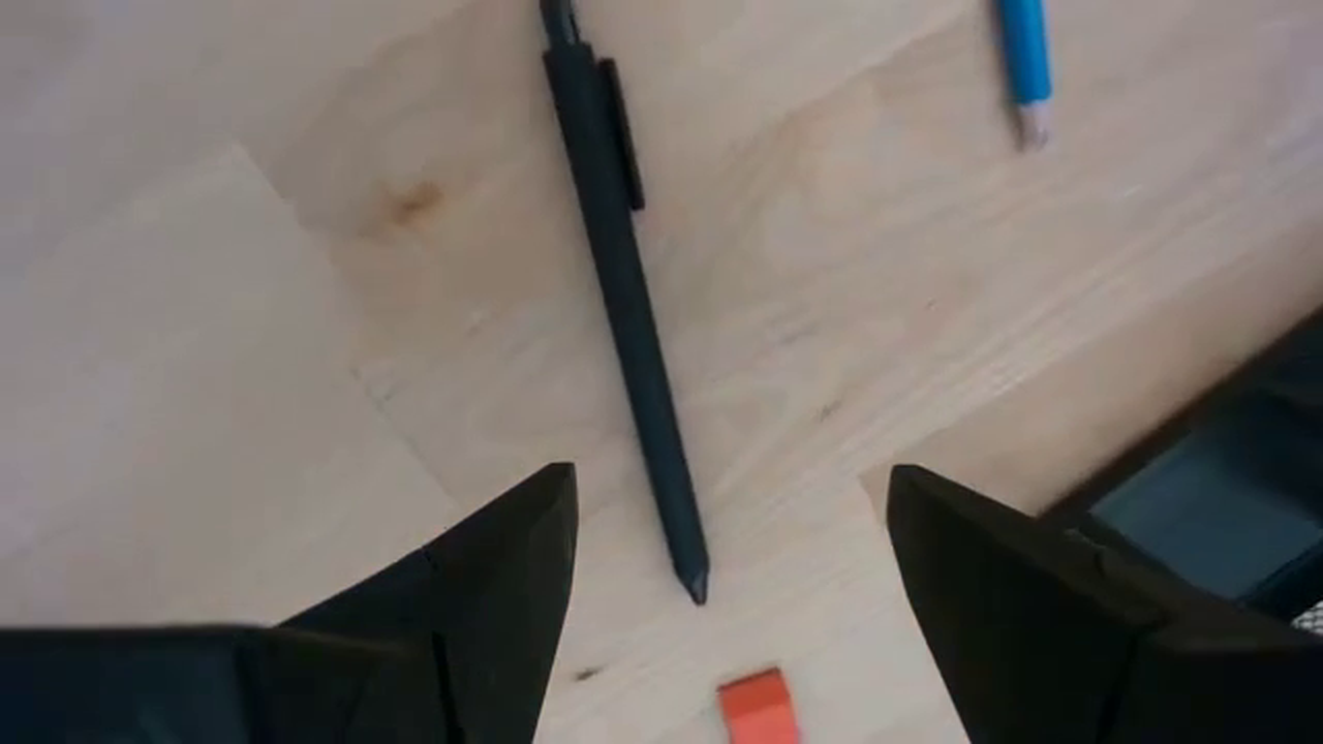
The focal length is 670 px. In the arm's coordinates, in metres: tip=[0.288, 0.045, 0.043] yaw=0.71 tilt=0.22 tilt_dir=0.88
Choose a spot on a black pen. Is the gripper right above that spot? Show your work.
Black pen: at (623, 271)
Spot straight below the gripper: (664, 385)
Gap right in the picture: about -0.010 m
Gap up in the picture: about 0.027 m
Picture right, in the arm's axes = (cos(yaw), sin(yaw)) = (cos(0.71), sin(0.71)) = (0.758, 0.652)
Picture up, in the arm's axes = (-sin(yaw), cos(yaw)) = (-0.652, 0.758)
Move = gap right * picture right + gap up * picture up = -0.010 * (0.758, 0.652) + 0.027 * (-0.652, 0.758) = (-0.025, 0.014) m
Target = tip + move = (0.288, 0.045) + (-0.025, 0.014) = (0.263, 0.059) m
Distance to move = sqrt((-0.025)^2 + 0.014^2) = 0.029 m
Lined up (within 0.02 m)? 0.029 >= 0.02, so no
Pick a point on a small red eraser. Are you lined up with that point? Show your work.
Small red eraser: at (755, 709)
Spot straight below the gripper: (664, 385)
Gap right in the picture: about 0.029 m
Gap up in the picture: about -0.108 m
Picture right, in the arm's axes = (cos(yaw), sin(yaw)) = (cos(0.71), sin(0.71)) = (0.758, 0.652)
Picture up, in the arm's axes = (-sin(yaw), cos(yaw)) = (-0.652, 0.758)
Move = gap right * picture right + gap up * picture up = 0.029 * (0.758, 0.652) + (-0.108) * (-0.652, 0.758) = (0.092, -0.063) m
Target = tip + move = (0.288, 0.045) + (0.092, -0.063) = (0.380, -0.018) m
Distance to move = sqrt(0.092^2 + (-0.063)^2) = 0.112 m
Lined up (within 0.02 m)? 0.112 >= 0.02, so no
